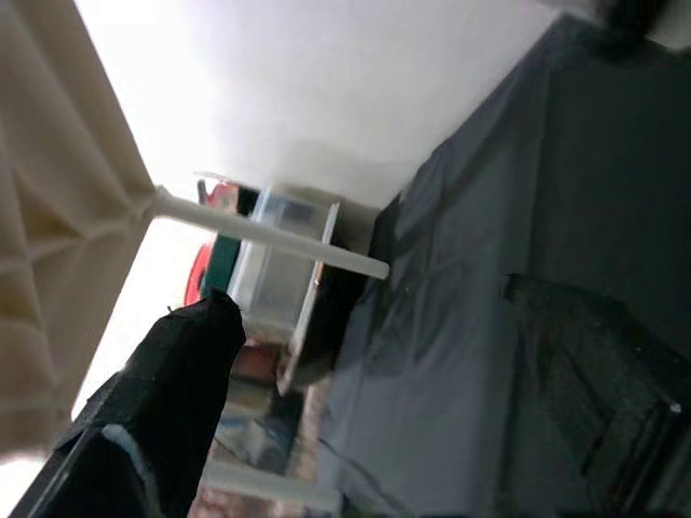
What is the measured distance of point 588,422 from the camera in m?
0.074

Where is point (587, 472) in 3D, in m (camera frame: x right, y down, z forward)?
(0.040, 0.036, 0.073)

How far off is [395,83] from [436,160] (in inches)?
6.11

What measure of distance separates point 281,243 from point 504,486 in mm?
542

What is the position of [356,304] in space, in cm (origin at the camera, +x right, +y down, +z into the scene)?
(1.6, 9.9, 92.8)

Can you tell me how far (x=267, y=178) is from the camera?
103.5cm

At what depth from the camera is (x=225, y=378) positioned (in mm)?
90

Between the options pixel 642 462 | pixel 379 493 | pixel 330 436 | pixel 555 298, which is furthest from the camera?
pixel 330 436

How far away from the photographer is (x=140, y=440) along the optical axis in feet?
0.204

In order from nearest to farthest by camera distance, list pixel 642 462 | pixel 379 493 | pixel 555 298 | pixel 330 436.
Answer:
pixel 642 462, pixel 555 298, pixel 379 493, pixel 330 436

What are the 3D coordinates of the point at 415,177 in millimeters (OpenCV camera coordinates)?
(129, -158, 862)

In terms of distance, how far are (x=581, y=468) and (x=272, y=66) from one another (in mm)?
745

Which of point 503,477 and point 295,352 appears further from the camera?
point 295,352

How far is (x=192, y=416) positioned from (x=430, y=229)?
641mm

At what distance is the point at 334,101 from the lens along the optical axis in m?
0.756

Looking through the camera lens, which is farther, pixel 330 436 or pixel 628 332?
pixel 330 436

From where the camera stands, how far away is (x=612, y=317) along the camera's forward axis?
0.074 m

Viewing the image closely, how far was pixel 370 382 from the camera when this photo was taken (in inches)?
29.11

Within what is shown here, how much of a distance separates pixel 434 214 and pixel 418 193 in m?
0.123

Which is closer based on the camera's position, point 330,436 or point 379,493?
point 379,493

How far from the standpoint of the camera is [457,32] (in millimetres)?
566

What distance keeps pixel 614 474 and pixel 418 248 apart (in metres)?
0.655

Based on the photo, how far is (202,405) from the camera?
0.079 meters
